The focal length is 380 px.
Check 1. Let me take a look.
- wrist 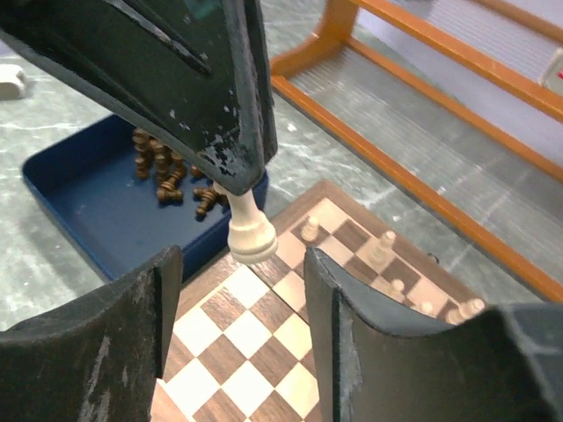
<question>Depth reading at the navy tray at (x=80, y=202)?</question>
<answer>402 millimeters</answer>
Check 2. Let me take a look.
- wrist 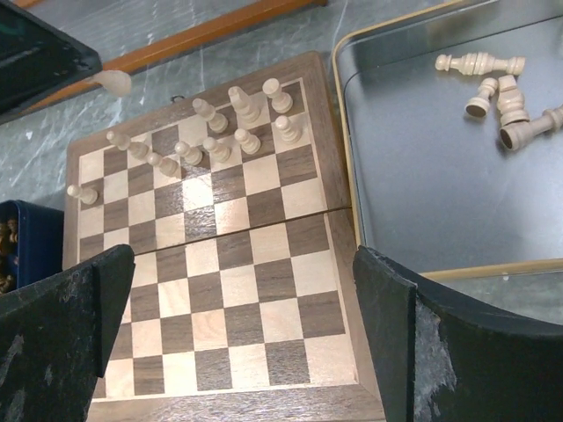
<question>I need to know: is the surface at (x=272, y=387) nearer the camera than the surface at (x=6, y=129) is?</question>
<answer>yes</answer>
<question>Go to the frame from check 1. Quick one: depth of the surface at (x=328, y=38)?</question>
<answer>584 millimeters</answer>
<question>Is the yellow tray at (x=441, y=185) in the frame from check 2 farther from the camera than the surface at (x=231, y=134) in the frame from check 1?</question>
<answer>yes</answer>
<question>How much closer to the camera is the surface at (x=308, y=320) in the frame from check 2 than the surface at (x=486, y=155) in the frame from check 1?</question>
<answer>252 millimeters</answer>
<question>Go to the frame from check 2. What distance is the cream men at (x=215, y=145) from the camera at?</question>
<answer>316 millimeters</answer>
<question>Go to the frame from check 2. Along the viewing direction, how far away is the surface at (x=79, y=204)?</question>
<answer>381 millimeters</answer>
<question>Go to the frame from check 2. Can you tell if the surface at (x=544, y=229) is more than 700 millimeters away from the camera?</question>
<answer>no</answer>
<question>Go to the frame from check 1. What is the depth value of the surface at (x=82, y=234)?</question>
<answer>380 millimeters</answer>
